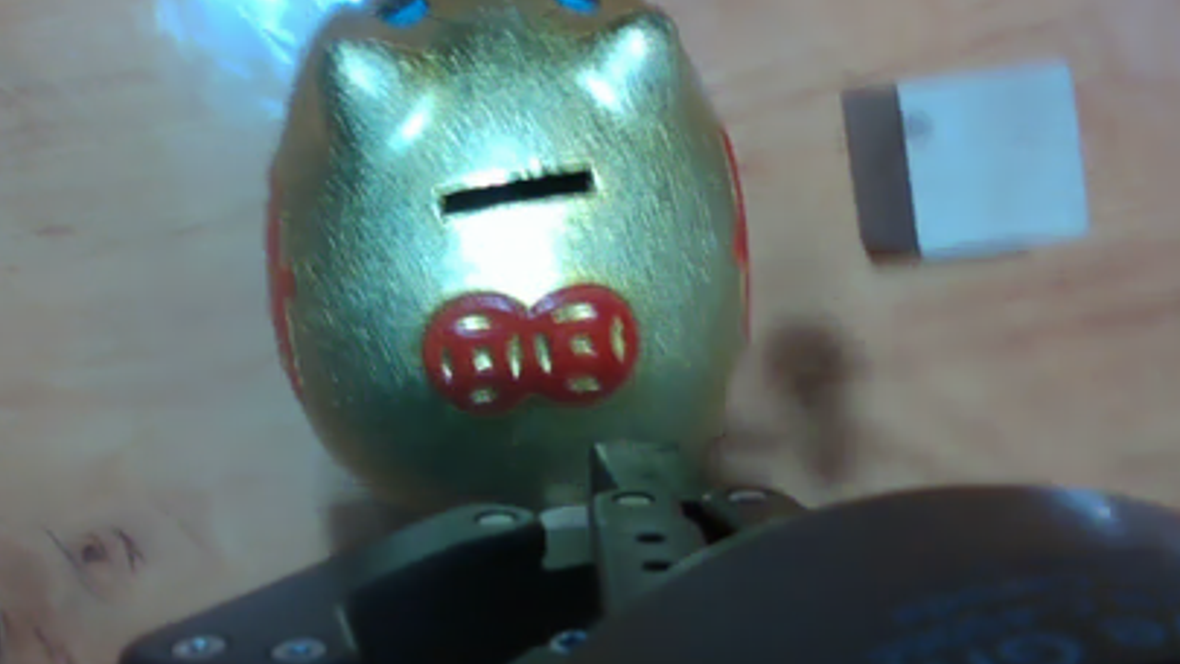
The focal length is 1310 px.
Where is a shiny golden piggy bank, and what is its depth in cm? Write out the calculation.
Position in the image: (511, 246)
Endpoints: (269, 215), (741, 215)
Span in pixels = 741 − 269 = 472 px
Real span ≈ 12.0 cm
Depth = focal length × real span ÷ span in pixels = 1310 × 12.0 ÷ 472 = 33.3 cm
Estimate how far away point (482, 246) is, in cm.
30.6
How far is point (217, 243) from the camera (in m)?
0.424
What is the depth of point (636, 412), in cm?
31.5
